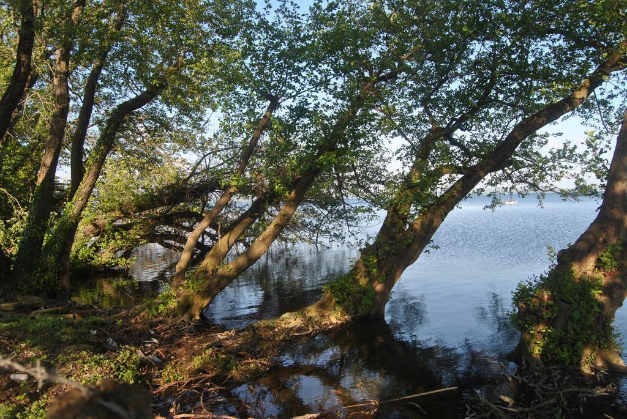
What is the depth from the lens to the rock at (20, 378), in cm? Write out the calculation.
Opposite edges: (9, 377), (28, 378)
Physical size across the view ≈ 26.2 cm
Apparent size = √((28 − 9)² + (378 − 377)²) = 19 px
Focal length ≈ 450 px
Depth = focal length × physical size / apparent size = 450 × 26.2 / 19 = 620.5 cm
